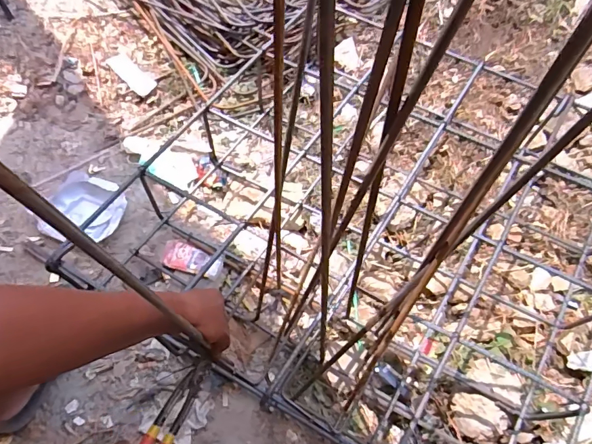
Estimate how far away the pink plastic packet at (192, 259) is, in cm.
86.5
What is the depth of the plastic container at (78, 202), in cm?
89.9
